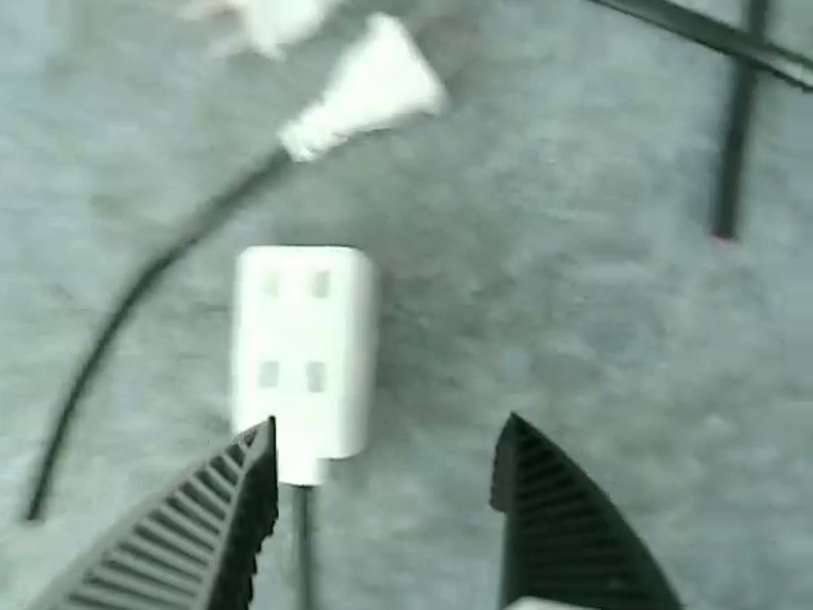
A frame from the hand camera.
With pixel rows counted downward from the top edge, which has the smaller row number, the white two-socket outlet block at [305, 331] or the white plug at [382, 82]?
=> The white plug
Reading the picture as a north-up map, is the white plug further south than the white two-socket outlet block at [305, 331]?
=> No
